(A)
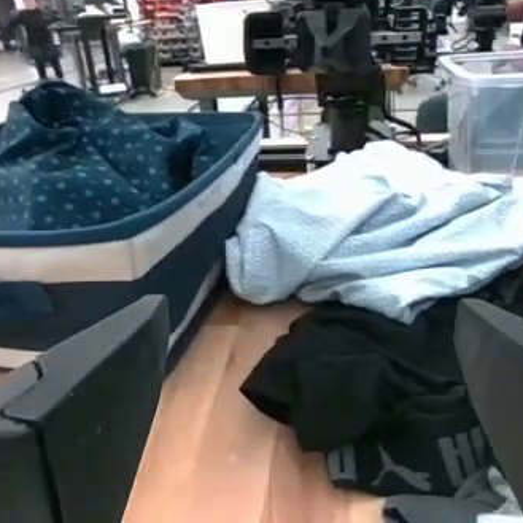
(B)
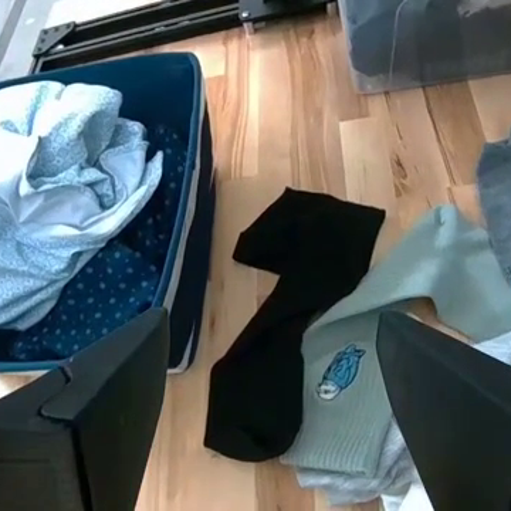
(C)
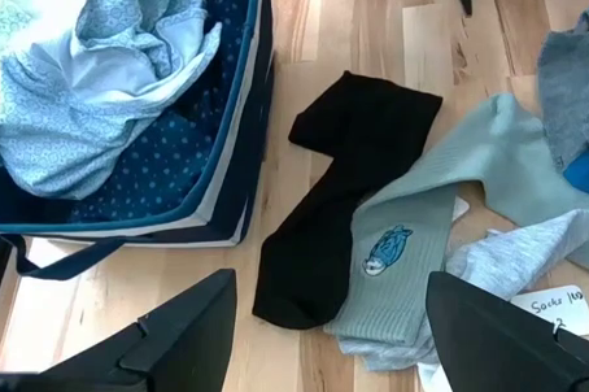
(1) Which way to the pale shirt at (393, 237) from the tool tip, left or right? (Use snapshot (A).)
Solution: right
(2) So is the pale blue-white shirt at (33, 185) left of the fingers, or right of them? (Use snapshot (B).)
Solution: left
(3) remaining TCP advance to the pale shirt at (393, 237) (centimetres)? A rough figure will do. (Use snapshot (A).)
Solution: 29
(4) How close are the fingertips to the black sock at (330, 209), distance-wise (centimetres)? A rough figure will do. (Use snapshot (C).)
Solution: 24
